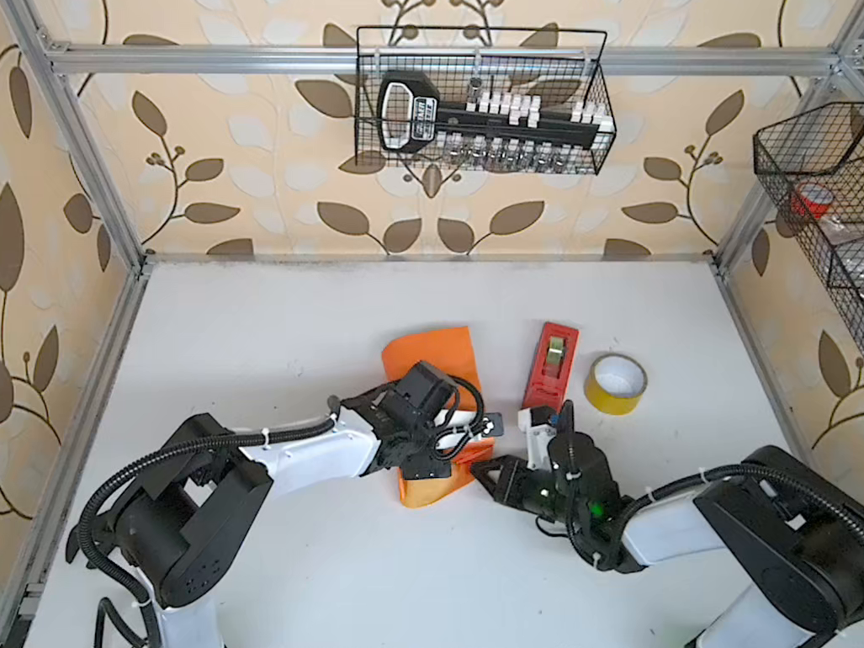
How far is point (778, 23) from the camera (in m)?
0.902
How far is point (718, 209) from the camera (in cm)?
116.5
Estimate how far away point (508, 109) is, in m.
0.836
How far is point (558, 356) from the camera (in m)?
0.995
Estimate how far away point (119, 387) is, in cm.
106.8
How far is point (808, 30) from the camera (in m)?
0.910
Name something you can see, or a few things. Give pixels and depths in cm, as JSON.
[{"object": "black socket tool set", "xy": [490, 129], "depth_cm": 85.7}, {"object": "red capped item in basket", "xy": [806, 197], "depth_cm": 88.3}, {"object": "yellow tape roll", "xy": [615, 383], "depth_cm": 103.1}]
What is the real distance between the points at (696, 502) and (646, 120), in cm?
72.1
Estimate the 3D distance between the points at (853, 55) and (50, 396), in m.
1.314
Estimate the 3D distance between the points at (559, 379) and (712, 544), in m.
0.446
